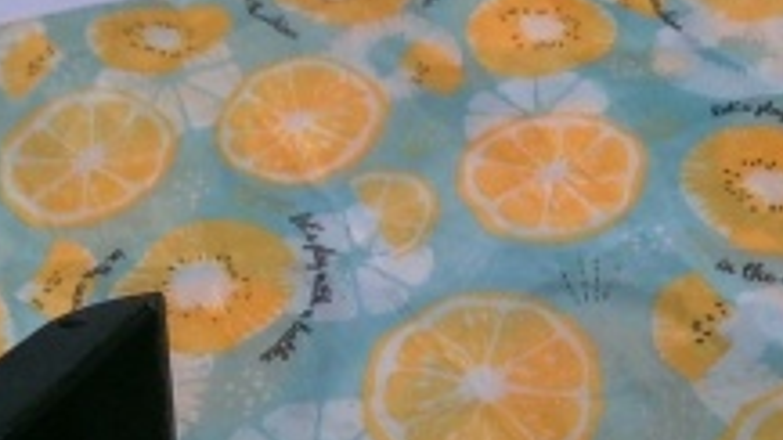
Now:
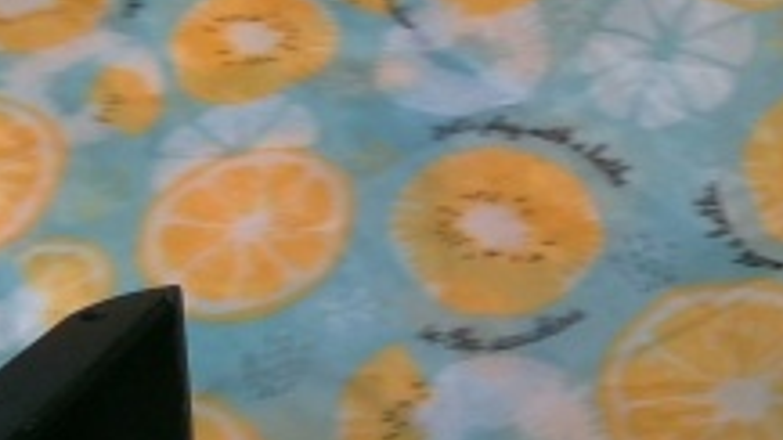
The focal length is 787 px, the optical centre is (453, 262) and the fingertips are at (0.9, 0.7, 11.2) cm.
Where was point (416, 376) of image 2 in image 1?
[717, 297]
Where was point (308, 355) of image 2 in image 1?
[617, 274]
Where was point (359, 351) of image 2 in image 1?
[662, 274]
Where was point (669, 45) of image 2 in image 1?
out of view
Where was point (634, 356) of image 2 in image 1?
out of view
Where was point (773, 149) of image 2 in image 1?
out of view
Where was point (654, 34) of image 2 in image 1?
out of view
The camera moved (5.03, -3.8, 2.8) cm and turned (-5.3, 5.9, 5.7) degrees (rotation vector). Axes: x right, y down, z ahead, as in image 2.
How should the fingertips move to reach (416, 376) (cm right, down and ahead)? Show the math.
Same point in image 1: (717, 297)
Lens distortion: small
Corrected for the turn = (717, 297) rotated by (5.3, -5.9, -5.7) degrees = (628, 203)
Shift in x = 628 - 416 = 212 px
Pixels from centre = 628 - 453 = 175 px
Depth = (focal length * move right - pixels from centre * move ahead) / shift = (787 * 5.03 - 175 * 2.8) / 212 = (3958.61 - 490) / 212 = 3468.61 / 212 = 16.4 cm
Right of the camera = (x - centre x) * depth / focal length = (416 - 453) * 16.4 / 787 = -0.8 cm
Down from the camera = (y - centre y) * depth / focal length = (376 - 262) * 16.4 / 787 = 2.4 cm
From the fingertips = (right, down, depth) - fingertips = (-0.8, 2.4, 16.4) - (0.9, 0.7, 11.2) = (-1.7, 1.7, 5.2) cm
Would the fingertips close on that exact spot? no
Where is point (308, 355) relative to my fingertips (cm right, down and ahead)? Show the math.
Same point in image 1: (617, 274)
Lens distortion: small
Corrected for the turn = (617, 274) rotated by (5.3, -5.9, -5.7) degrees = (531, 189)
Shift in x = 531 - 308 = 223 px
Pixels from centre = 531 - 453 = 78 px
Depth = (focal length * move right - pixels from centre * move ahead) / shift = (787 * 5.03 - 78 * 2.8) / 223 = (3958.61 - 218.4) / 223 = 3740.21 / 223 = 16.8 cm
Right of the camera = (x - centre x) * depth / focal length = (308 - 453) * 16.8 / 787 = -3.1 cm
Down from the camera = (y - centre y) * depth / focal length = (355 - 262) * 16.8 / 787 = 2.0 cm
From the fingertips = (right, down, depth) - fingertips = (-3.1, 2.0, 16.8) - (0.9, 0.7, 11.2) = (-4.0, 1.3, 5.6) cm
Would the fingertips close on that exact spot? no
